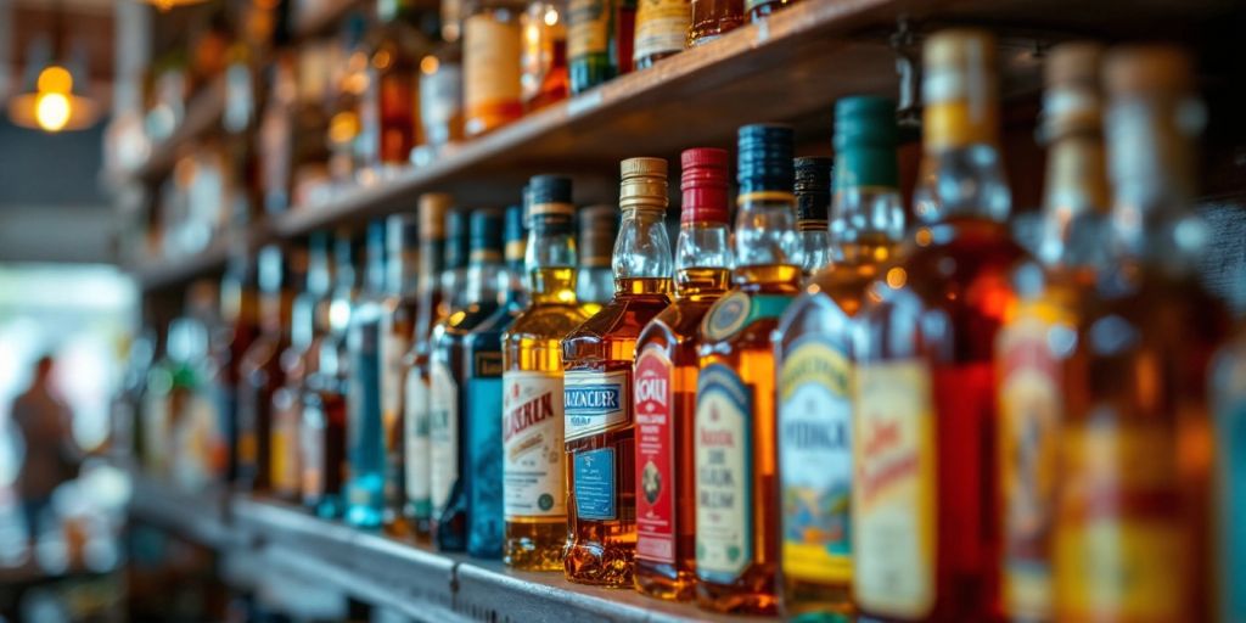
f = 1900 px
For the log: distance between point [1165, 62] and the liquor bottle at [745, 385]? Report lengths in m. Best guess: 0.35 meters.
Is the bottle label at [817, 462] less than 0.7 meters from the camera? no
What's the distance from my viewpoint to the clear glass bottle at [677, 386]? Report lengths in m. Its depth is about 1.21 meters.
